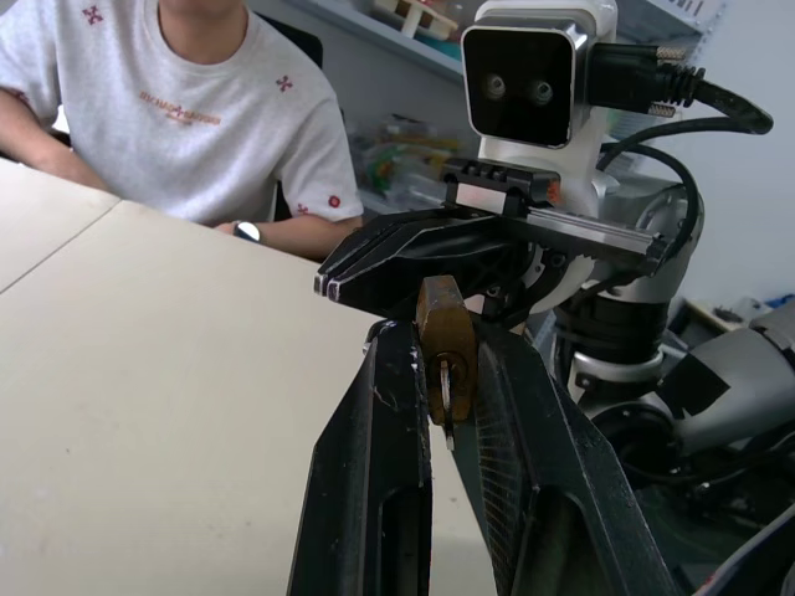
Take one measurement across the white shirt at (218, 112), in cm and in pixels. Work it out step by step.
Real size ≈ 48.0 cm
Edges: (35, 112), (339, 112)
Apparent size = 339 − 35 = 304 px
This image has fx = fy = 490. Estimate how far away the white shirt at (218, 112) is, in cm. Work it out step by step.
Distance from the camera = focal length × real size ÷ apparent size = 490 × 48.0 ÷ 304 = 77.4 cm
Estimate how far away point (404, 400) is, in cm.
7.0
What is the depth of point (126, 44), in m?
0.725
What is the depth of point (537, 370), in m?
0.077
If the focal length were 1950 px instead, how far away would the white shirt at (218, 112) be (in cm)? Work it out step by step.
Distance from the camera = focal length × real size ÷ apparent size = 1950 × 48.0 ÷ 304 = 307.9 cm
